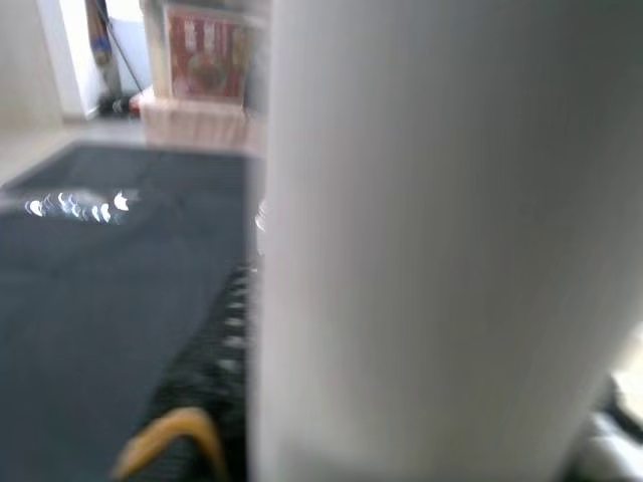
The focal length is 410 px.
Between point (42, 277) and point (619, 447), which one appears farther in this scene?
point (42, 277)

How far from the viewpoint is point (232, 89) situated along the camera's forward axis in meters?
0.953

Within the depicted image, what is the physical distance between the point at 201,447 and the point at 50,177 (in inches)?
20.36

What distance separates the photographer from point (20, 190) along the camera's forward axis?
0.442 m

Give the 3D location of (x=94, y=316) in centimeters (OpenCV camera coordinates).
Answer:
(-15.7, 6.0, 28.7)

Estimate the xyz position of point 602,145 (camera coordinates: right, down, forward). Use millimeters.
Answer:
(28, -9, 41)

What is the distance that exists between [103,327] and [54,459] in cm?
9.2

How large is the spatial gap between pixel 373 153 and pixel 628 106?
0.025 metres

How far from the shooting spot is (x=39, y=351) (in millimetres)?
256

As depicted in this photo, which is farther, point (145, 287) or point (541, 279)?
point (145, 287)

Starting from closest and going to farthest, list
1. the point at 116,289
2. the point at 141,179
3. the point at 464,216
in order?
the point at 464,216
the point at 116,289
the point at 141,179

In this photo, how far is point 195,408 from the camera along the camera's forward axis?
2.63 inches

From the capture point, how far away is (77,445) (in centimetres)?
20.7

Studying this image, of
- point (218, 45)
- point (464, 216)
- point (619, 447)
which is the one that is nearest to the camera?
point (464, 216)

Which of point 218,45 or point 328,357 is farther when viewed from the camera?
point 218,45

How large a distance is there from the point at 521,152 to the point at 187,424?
6.0cm

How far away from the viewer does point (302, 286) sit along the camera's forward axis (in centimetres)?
5.5

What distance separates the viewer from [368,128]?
0.044m

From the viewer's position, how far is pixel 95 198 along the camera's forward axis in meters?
0.441

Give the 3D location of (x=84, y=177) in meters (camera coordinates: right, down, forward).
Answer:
(-0.277, -0.064, 0.486)

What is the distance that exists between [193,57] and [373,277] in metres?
0.996

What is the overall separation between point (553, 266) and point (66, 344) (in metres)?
0.296

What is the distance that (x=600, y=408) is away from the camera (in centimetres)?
6.4
